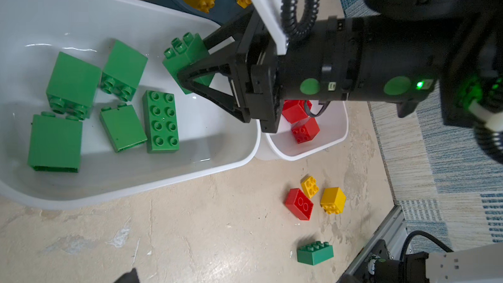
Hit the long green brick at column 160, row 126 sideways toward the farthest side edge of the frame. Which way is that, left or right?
right

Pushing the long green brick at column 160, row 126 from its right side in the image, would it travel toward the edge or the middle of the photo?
the edge

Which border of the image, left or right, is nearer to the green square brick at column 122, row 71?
left

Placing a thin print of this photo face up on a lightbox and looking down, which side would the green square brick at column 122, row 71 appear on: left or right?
left

